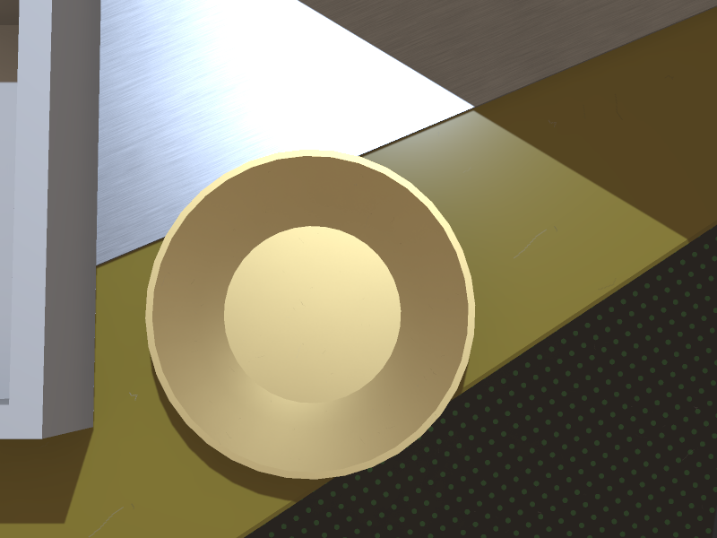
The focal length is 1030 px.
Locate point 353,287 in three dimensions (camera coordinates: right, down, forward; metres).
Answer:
(-0.002, 0.008, 0.475)

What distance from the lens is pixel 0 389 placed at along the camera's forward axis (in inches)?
18.50

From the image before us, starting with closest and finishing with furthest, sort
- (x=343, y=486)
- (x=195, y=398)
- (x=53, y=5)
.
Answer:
1. (x=53, y=5)
2. (x=195, y=398)
3. (x=343, y=486)

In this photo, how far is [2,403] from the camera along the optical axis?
1.336ft

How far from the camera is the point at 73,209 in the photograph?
1.445 feet

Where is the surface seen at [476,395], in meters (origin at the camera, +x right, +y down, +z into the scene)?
(0.137, 0.148, 1.207)

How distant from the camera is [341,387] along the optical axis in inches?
18.54

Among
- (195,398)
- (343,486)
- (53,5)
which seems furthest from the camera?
(343,486)

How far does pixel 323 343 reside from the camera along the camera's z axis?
0.47m

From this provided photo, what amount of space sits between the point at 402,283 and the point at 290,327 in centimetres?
5.5

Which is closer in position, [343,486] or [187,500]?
[187,500]

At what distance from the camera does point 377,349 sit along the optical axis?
1.550 ft

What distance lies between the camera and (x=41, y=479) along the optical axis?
1.548 ft

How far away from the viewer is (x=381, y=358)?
0.47 metres

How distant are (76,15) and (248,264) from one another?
13.2cm

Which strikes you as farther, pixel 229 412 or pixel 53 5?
pixel 229 412

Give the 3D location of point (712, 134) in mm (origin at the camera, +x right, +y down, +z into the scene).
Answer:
(166, -63, 485)

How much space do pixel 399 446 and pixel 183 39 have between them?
214 mm

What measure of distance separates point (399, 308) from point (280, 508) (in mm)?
106

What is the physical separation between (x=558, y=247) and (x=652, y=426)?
0.79 meters

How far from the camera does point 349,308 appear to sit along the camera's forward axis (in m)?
0.47

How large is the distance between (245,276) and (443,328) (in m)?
0.09
